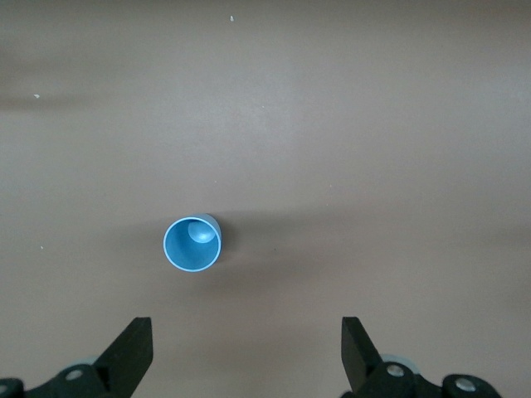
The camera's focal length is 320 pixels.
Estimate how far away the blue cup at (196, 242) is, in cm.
50.8
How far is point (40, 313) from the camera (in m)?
0.56
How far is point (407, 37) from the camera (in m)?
0.52
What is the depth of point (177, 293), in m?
0.56
